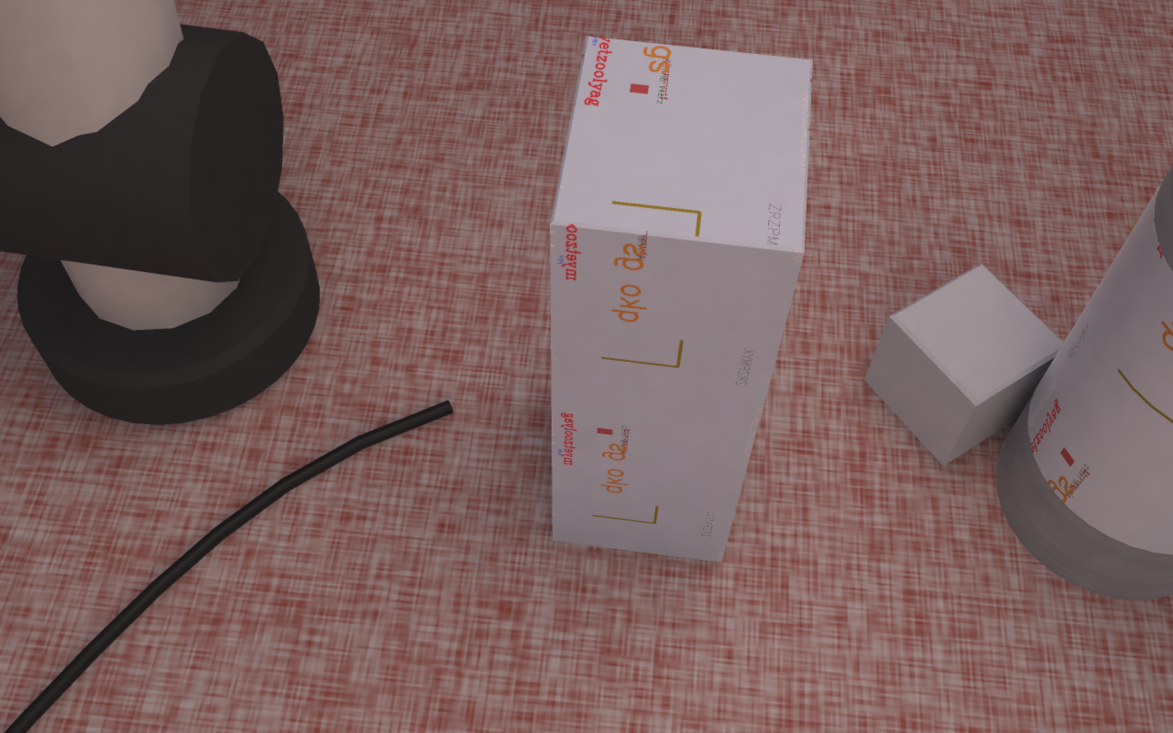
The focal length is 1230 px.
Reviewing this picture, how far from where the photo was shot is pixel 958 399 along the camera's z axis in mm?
457

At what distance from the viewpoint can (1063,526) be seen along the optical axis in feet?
1.45

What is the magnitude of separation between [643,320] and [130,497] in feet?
0.80

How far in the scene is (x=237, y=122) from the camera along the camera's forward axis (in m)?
0.43

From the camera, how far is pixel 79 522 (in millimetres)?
468

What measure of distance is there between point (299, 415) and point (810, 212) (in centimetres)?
24.5

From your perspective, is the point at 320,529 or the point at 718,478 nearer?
the point at 718,478

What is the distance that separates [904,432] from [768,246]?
21.4cm

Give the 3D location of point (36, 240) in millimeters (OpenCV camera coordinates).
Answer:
(-187, -43, 418)

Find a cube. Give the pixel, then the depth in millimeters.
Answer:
[961, 362], 458 millimeters

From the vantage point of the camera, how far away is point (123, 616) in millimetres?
442

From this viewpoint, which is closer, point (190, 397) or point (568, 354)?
point (568, 354)

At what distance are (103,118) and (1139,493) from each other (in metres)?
0.36

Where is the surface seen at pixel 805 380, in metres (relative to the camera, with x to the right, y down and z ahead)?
(0.091, 0.006, 0.510)

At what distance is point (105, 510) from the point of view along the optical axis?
47.1cm

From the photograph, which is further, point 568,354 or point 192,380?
point 192,380

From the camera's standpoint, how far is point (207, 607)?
1.478 feet

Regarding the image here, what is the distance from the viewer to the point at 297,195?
0.56 meters
